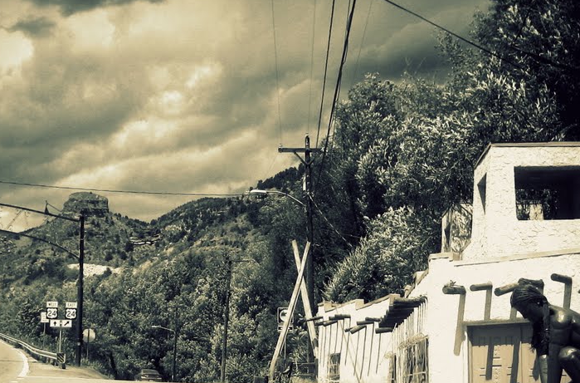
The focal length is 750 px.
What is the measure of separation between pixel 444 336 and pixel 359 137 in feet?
92.8

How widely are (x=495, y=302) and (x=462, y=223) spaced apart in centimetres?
1108

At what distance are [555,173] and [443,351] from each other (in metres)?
5.27

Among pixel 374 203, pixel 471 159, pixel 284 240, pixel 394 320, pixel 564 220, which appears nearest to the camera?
pixel 564 220

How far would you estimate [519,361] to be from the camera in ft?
41.6

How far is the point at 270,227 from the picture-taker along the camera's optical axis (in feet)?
165

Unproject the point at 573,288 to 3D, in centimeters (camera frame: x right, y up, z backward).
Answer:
(438, -150, -1181)

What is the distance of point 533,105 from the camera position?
2325 cm

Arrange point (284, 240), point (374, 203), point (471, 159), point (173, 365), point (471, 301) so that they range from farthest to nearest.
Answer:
point (173, 365) > point (284, 240) > point (374, 203) > point (471, 159) > point (471, 301)

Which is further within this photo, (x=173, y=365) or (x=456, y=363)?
(x=173, y=365)

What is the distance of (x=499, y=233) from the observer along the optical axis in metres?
15.1

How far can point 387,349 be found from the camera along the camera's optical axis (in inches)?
823

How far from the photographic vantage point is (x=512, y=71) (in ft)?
80.9

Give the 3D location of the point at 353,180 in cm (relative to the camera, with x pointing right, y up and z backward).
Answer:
(342, 58, -4100)

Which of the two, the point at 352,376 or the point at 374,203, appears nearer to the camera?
the point at 352,376

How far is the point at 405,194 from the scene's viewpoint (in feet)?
97.1

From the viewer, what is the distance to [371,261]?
36.1 m

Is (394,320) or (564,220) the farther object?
(394,320)

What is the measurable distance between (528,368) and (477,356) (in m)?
0.83

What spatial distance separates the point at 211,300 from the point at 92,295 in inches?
517

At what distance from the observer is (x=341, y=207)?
42.1m

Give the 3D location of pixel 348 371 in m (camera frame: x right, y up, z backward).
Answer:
(2.15, -6.58, -27.60)

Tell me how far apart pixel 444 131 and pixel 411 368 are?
35.4 ft
